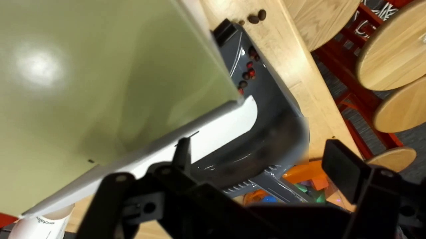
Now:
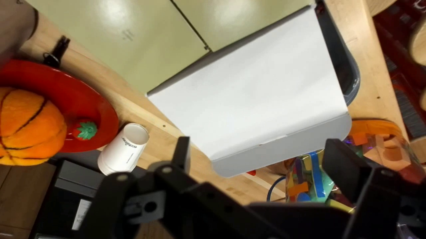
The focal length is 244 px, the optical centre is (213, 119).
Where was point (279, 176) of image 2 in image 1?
hidden
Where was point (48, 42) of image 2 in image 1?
out of view
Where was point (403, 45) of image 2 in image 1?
[351, 72]
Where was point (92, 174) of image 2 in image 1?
hidden
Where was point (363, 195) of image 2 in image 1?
on the gripper
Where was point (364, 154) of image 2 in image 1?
[327, 198]
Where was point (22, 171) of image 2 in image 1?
out of view
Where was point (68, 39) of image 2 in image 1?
out of view
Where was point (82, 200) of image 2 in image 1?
out of view
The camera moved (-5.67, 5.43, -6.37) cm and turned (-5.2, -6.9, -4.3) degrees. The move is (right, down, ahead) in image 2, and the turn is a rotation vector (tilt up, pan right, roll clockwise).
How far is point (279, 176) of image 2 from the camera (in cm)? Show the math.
In image 1: hidden, so can't triangulate
Depth ≈ 75.8 cm
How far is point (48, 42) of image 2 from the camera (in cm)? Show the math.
In image 1: out of view, so can't triangulate
Depth ≈ 35.5 cm
